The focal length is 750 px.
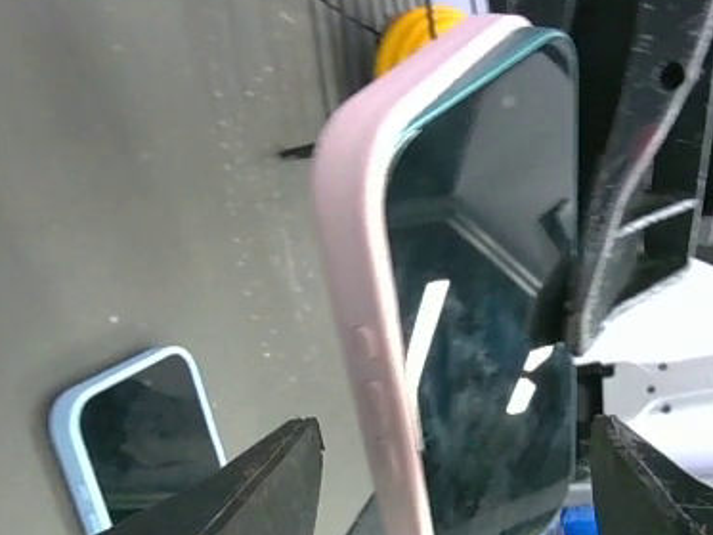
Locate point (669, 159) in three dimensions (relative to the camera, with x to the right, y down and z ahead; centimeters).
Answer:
(9.5, -3.3, 22.0)

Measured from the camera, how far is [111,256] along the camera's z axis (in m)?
0.328

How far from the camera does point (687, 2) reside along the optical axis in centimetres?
19.8

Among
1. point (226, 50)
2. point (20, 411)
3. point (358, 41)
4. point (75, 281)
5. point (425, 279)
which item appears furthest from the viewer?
point (358, 41)

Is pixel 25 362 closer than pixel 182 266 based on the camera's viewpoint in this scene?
Yes

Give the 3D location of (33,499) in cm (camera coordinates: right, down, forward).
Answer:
(-11.4, 8.3, 27.2)

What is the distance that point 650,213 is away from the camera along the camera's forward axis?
21.5 cm

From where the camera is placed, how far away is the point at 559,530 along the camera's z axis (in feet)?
2.989

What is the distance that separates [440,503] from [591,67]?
13.1 cm

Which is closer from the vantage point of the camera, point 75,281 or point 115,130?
point 75,281

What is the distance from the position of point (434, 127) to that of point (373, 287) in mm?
28

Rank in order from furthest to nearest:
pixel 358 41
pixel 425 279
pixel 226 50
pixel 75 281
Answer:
pixel 358 41
pixel 226 50
pixel 75 281
pixel 425 279

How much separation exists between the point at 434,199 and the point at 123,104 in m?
0.259

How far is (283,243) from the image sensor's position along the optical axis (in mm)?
455

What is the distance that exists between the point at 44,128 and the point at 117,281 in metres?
0.065

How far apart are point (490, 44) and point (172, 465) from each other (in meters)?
0.244

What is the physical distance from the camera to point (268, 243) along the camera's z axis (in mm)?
439

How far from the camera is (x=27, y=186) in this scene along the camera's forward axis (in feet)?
0.973

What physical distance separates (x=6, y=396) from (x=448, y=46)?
211mm

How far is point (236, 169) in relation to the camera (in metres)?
0.421

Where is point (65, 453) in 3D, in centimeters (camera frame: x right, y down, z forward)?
(-10.5, 6.8, 28.0)

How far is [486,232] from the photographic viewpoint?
0.460ft

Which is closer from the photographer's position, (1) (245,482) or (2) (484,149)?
(1) (245,482)
